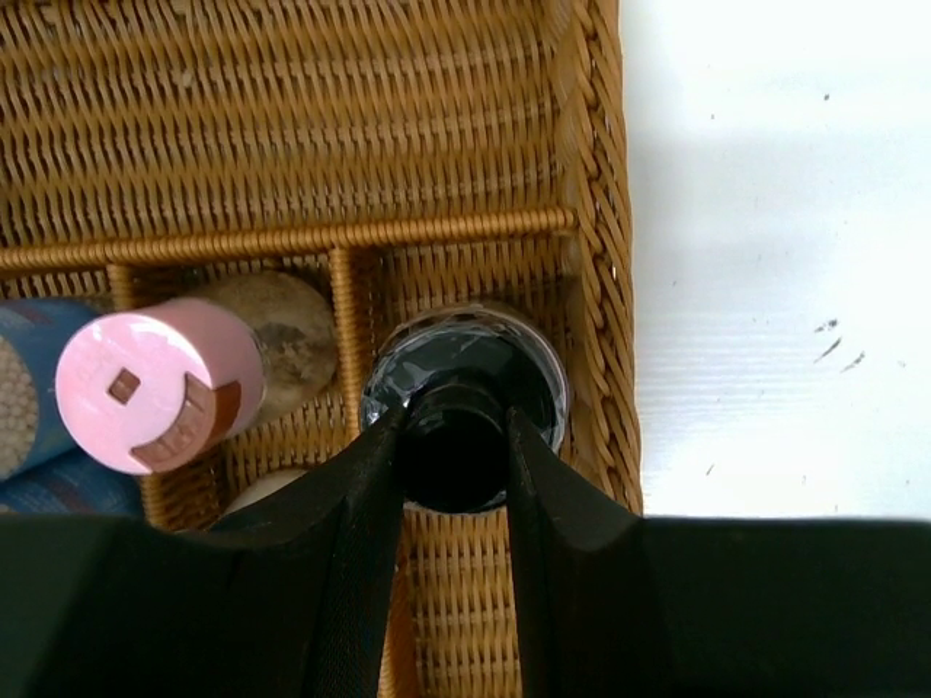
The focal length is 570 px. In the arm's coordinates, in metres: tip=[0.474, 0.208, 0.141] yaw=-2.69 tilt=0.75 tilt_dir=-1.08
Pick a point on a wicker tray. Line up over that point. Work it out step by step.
Wicker tray: pixel (597, 291)
Spot straight below the gripper: (455, 418)
Gap right in the image ≈ 0.045 m
Gap up in the image ≈ 0.031 m
Image right, in the arm's axes = (cos(yaw), sin(yaw)) = (cos(-2.69), sin(-2.69)) = (-0.900, -0.436)
Image up, in the arm's axes = (-sin(yaw), cos(yaw)) = (0.436, -0.900)
Move = gap right × image right + gap up × image up = 0.045 × (-0.900, -0.436) + 0.031 × (0.436, -0.900) = (-0.027, -0.048) m
Goal = tip + move = (0.474, 0.208) + (-0.027, -0.048) = (0.447, 0.160) m
Length of the move = √((-0.027)² + (-0.048)²) = 0.055 m
Lined up to begin with (within 0.02 m)? 0.055 ≥ 0.02, so no
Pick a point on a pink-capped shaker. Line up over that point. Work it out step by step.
Pink-capped shaker: pixel (153, 390)
Spot straight below the gripper: (455, 418)
Gap right in the image ≈ -0.084 m
Gap up in the image ≈ 0.005 m
Image right, in the arm's axes = (cos(yaw), sin(yaw)) = (cos(-2.69), sin(-2.69)) = (-0.900, -0.436)
Image up, in the arm's axes = (-sin(yaw), cos(yaw)) = (0.436, -0.900)
Move = gap right × image right + gap up × image up = -0.084 × (-0.900, -0.436) + 0.005 × (0.436, -0.900) = (0.078, 0.032) m
Goal = tip + move = (0.474, 0.208) + (0.078, 0.032) = (0.552, 0.240) m
Length of the move = √(0.078² + 0.032²) = 0.084 m
Lined up to begin with (within 0.02 m)? 0.084 ≥ 0.02, so no
